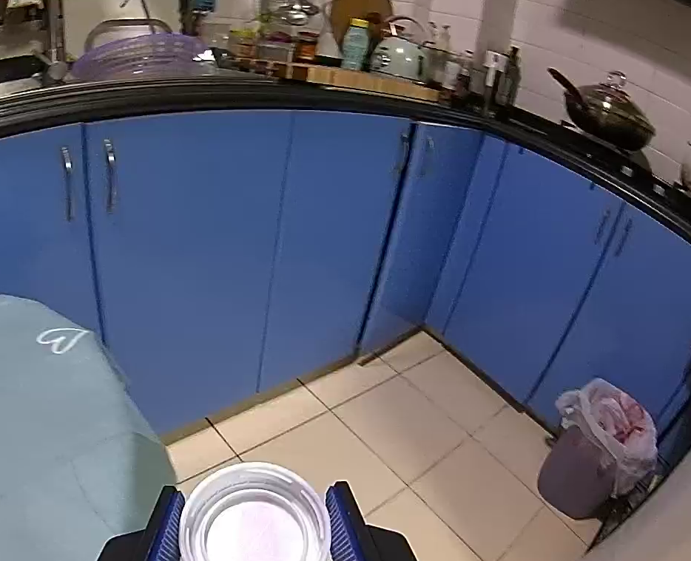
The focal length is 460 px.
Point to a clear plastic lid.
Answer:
(253,535)

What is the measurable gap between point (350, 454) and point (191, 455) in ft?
1.282

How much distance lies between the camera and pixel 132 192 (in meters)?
0.634

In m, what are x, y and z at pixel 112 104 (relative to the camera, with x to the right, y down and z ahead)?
(-0.307, -0.265, 0.549)

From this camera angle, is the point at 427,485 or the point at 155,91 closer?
the point at 155,91

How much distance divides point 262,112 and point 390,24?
974mm

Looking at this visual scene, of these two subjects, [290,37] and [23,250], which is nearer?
[23,250]

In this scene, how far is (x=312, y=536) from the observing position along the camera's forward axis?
10.7 cm

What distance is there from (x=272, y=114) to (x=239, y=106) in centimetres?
6.9

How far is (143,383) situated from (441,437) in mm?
809

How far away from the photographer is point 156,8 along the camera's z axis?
0.909 meters

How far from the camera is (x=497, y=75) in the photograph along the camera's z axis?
1.482 m

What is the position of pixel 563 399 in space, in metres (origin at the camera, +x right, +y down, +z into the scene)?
(0.597, 0.281, 1.097)

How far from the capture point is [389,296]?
1326mm

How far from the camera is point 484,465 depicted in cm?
114.9

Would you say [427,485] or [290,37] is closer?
[427,485]

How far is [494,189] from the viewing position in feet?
4.282

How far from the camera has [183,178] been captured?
0.690m
